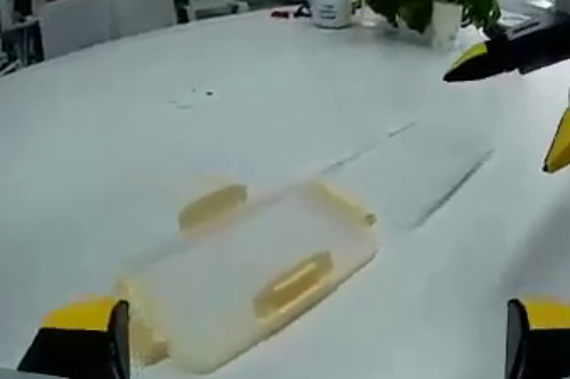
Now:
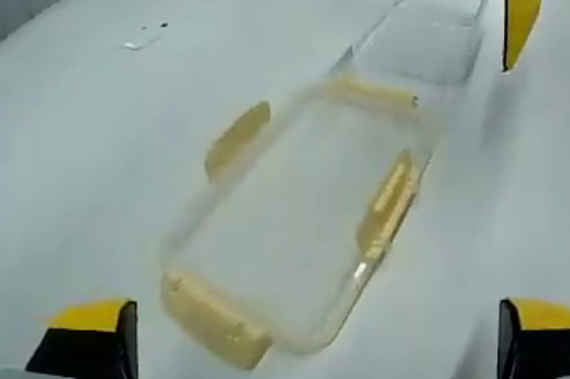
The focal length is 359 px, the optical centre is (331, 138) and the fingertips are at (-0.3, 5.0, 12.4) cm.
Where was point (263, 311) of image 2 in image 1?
[172, 330]
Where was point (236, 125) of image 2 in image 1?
[211, 196]
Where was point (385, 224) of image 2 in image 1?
[286, 304]
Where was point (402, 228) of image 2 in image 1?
[306, 313]
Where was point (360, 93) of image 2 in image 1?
[328, 198]
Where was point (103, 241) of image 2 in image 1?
[88, 246]
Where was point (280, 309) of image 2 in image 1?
[187, 335]
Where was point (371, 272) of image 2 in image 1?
[265, 335]
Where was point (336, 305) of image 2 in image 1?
[223, 348]
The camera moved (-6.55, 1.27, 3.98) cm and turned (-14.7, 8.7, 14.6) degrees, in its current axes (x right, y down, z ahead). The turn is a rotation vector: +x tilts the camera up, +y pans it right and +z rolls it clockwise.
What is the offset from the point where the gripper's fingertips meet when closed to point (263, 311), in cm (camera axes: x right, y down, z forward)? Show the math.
Same point in image 1: (172, 330)
Lens distortion: too large to triangulate
Depth ≈ 15.8 cm
Right of the camera ≈ -3.3 cm
Down from the camera ≈ 8.4 cm
Offset = (right, down, depth) - fingertips = (-3.3, 8.4, 15.8) - (-0.3, 5.0, 12.4) = (-3.0, 3.4, 3.4) cm
Between the fingers? no
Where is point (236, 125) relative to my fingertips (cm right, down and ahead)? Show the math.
Same point in image 1: (211, 196)
Lens distortion: small
Without the rotation = (211, 196) rotated by (14.7, -8.7, -14.6) degrees = (158, 142)
Disparity in x = 158 - 236 = -78 px
Pixels from centre = 158 - 331 = -173 px
Depth = (focal length · move right - pixels from centre · move ahead) / disparity = (359 · (-6.55) - (-173) · 3.98) / (-78) = (-2351.45 - (-688.54)) / (-78) = -1662.91 / (-78) = 21.3 cm
Right of the camera ≈ -5.8 cm
Down from the camera ≈ -0.8 cm
Offset = (right, down, depth) - fingertips = (-5.8, -0.8, 21.3) - (-0.3, 5.0, 12.4) = (-5.5, -5.8, 8.9) cm
Between the fingers? no
